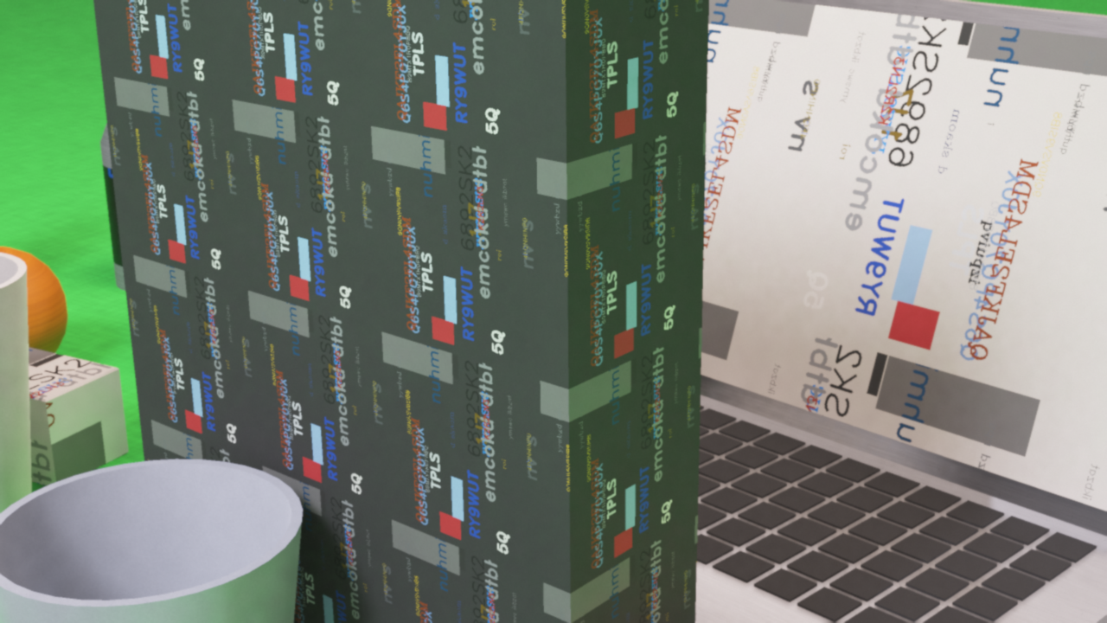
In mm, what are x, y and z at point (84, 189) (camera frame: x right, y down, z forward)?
(-346, -90, 1124)

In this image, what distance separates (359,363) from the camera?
411mm

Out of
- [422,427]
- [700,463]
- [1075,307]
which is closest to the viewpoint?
[422,427]

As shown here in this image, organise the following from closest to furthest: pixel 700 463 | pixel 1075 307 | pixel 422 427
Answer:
pixel 422 427, pixel 1075 307, pixel 700 463

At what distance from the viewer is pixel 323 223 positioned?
1.331ft

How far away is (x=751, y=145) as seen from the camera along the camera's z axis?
0.70 metres

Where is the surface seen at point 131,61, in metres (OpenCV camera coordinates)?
(-0.123, -0.073, 0.443)

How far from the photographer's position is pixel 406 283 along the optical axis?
390mm

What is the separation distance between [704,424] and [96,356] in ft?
1.09

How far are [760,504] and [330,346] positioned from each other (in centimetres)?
24.0

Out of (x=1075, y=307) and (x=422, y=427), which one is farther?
(x=1075, y=307)

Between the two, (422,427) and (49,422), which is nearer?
(422,427)

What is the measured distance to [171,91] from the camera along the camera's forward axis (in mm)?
434

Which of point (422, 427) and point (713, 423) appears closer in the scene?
point (422, 427)

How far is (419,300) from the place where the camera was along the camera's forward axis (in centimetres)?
38.8

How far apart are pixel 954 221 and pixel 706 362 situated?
137mm

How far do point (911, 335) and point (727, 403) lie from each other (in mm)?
98

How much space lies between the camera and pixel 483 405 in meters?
0.38

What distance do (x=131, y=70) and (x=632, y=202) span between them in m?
0.17

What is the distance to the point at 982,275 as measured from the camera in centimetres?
61.7

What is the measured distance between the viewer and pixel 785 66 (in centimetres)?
69.3

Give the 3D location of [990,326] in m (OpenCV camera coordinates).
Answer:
(0.176, 0.006, 0.612)
